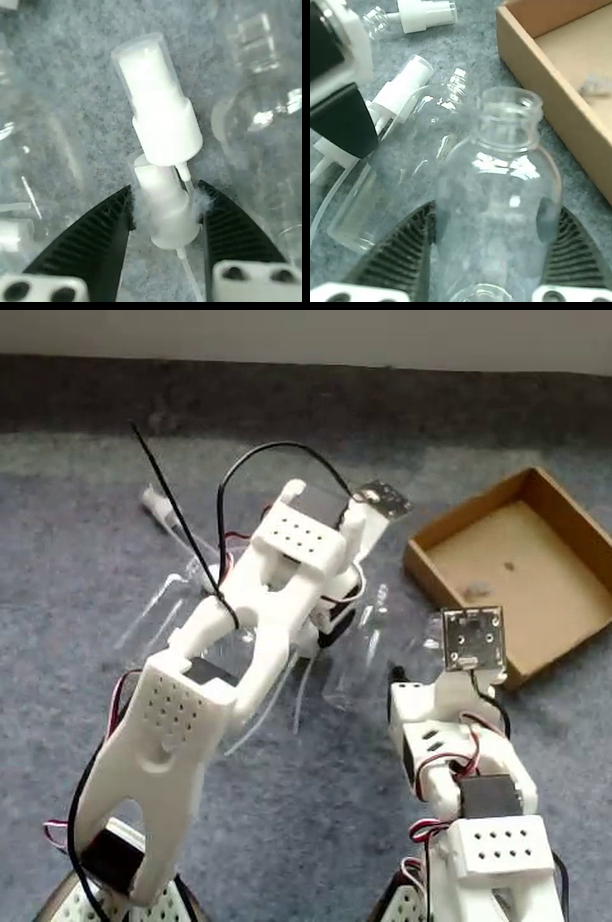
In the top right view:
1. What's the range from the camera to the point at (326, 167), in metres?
0.181 m
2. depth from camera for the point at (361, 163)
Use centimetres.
18.3 cm
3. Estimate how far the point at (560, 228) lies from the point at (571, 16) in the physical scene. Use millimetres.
170 mm
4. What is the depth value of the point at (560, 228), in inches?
4.1 in
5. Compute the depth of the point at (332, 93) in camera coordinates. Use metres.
0.111 m
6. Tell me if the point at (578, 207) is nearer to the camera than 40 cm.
yes
